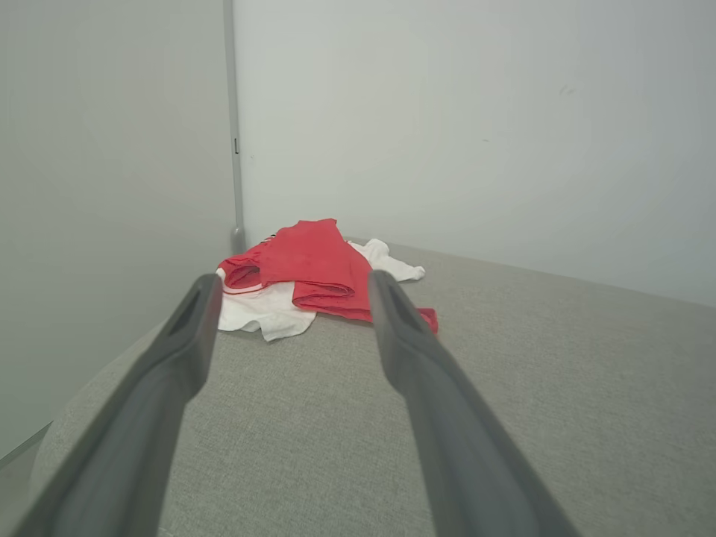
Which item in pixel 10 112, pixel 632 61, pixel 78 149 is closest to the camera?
pixel 10 112

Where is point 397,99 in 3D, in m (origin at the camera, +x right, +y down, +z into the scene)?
(0.076, -0.327, 0.709)

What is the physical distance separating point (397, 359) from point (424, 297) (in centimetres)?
36.8

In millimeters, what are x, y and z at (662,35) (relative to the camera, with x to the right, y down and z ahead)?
(456, -349, 563)

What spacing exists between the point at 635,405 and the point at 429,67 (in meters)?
0.60

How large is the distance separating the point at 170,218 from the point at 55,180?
0.23 metres

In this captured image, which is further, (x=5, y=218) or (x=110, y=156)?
(x=110, y=156)

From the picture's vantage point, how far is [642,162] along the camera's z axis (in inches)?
25.02

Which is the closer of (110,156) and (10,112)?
(10,112)

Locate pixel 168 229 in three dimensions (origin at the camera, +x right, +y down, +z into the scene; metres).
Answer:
(-0.378, -0.078, 0.688)

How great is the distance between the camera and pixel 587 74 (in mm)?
611

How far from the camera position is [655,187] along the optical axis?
643 millimetres

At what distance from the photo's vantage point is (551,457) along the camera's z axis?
0.27m

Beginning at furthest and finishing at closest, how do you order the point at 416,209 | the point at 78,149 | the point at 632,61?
1. the point at 416,209
2. the point at 632,61
3. the point at 78,149

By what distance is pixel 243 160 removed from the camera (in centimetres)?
86.4

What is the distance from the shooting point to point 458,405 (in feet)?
0.22

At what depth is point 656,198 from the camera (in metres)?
0.65

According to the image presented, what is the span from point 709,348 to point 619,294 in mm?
116

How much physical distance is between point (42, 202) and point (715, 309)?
89.8 cm

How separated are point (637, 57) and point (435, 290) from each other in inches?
19.77

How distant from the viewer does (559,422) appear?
29.6cm

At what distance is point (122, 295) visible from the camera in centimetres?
61.5

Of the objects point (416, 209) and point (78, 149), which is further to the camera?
point (416, 209)
